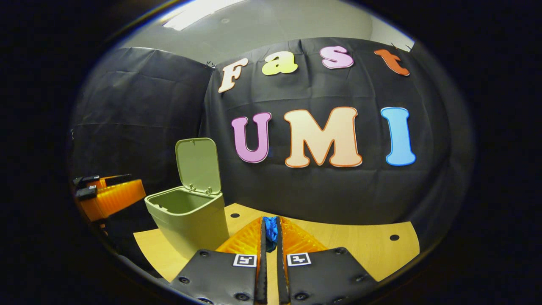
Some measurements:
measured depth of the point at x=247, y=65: 753 millimeters
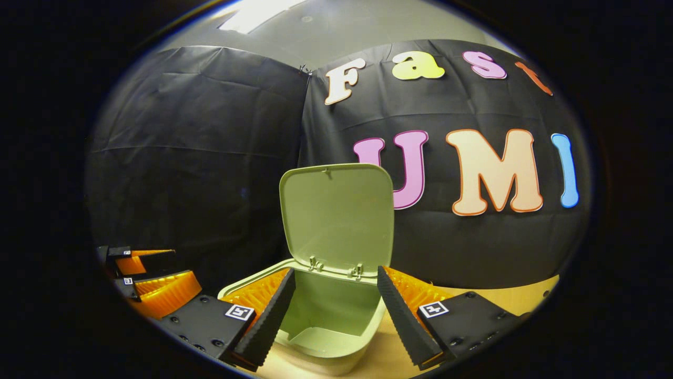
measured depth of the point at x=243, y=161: 617 millimeters
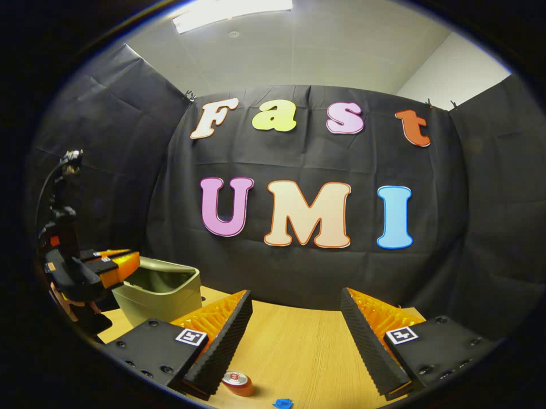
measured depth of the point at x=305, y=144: 655 millimeters
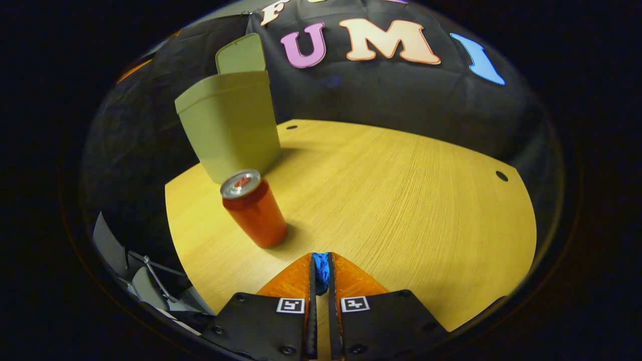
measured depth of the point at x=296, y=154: 434 millimeters
